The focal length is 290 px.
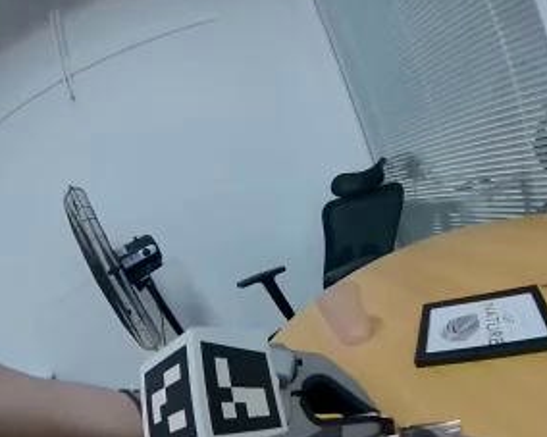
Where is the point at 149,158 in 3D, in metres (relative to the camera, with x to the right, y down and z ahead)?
(-0.661, -0.324, 1.623)

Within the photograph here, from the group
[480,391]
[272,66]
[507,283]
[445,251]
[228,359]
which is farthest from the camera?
[272,66]

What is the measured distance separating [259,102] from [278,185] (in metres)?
0.458

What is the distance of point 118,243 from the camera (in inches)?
63.55

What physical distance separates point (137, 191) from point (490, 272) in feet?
5.409

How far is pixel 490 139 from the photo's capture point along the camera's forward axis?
0.786 metres

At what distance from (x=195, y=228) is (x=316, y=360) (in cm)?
146.0

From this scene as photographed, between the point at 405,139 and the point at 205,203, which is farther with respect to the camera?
the point at 205,203

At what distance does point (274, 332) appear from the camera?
1651 millimetres

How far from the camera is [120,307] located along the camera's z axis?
134.7cm

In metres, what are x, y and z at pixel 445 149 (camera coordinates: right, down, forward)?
(0.642, -0.301, 1.007)

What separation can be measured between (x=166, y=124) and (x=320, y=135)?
2.683 ft

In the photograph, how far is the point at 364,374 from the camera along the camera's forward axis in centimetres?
36.6

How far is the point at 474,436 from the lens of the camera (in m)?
0.184

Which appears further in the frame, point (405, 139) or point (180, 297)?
point (180, 297)

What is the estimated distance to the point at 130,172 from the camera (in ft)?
5.307

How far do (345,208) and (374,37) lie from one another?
804mm

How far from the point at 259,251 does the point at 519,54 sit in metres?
1.426

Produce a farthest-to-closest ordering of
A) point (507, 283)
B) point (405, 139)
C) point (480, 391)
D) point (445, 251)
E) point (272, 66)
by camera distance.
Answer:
point (272, 66) > point (405, 139) > point (445, 251) > point (507, 283) > point (480, 391)

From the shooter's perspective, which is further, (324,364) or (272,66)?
(272,66)

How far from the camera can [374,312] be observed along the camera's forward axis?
52.6 centimetres

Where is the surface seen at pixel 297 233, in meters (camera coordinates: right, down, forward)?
(0.129, 0.082, 1.628)

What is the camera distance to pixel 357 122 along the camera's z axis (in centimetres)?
160.3
